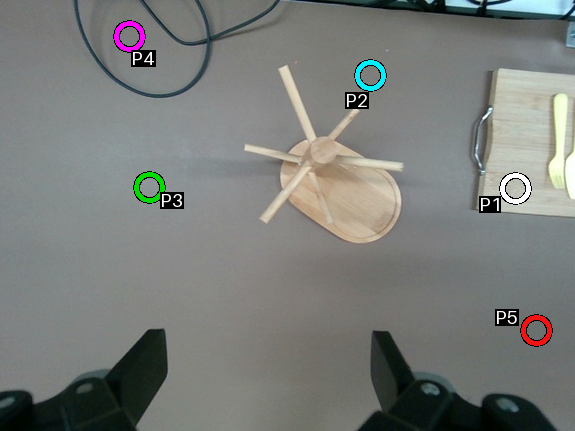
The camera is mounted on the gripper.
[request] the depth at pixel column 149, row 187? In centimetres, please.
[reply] In camera coordinates, pixel column 149, row 187 has a depth of 59.0cm.
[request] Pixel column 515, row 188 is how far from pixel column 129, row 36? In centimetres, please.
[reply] The distance separating pixel column 129, row 36 and pixel column 515, row 188 is roughly 69.8cm.
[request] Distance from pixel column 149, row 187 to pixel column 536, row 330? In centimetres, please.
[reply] In the real scene, pixel column 536, row 330 and pixel column 149, row 187 are separated by 74.1cm, point to point.
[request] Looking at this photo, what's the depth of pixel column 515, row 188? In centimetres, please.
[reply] Looking through the camera, pixel column 515, row 188 is about 59.6cm away.
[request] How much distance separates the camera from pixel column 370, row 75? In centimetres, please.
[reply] In camera coordinates, pixel column 370, row 75 has a depth of 58.6cm.
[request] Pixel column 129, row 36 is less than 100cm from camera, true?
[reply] yes
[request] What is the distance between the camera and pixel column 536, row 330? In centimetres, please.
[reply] The range from the camera to pixel column 536, row 330 is 63.5cm.
